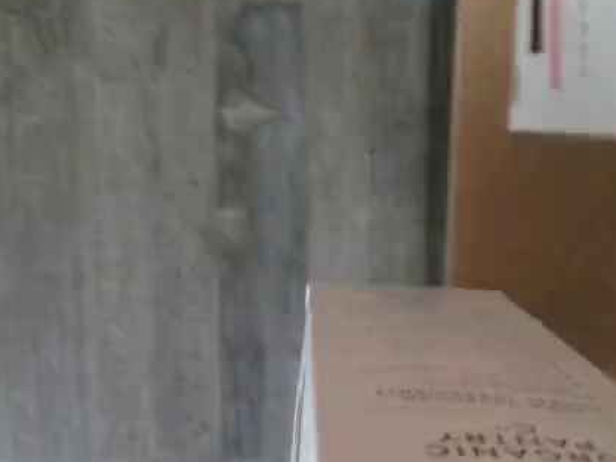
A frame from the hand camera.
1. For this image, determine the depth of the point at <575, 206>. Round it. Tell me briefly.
Depth: 34 cm.
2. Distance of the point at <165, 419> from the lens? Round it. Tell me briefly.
About 41 cm from the camera.
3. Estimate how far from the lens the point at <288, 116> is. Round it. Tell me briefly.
40 cm or so.
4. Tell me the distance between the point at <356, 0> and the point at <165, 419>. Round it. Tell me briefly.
Close to 21 cm.
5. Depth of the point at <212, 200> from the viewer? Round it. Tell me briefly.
I'd estimate 40 cm.
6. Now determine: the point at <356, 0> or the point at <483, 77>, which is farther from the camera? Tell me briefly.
The point at <356, 0>, I'd say.
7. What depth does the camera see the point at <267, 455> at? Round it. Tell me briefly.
Close to 42 cm.
